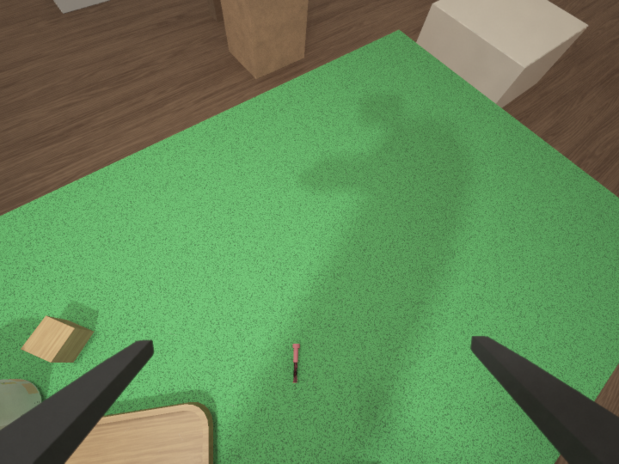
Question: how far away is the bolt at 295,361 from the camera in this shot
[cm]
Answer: around 36.0 centimetres

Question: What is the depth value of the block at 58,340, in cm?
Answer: around 32.1 centimetres

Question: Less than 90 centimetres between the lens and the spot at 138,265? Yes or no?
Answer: yes

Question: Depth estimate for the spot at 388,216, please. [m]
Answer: around 0.467 metres

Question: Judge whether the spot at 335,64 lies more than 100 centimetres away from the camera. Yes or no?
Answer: no

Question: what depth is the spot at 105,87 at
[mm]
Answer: around 1441 millimetres

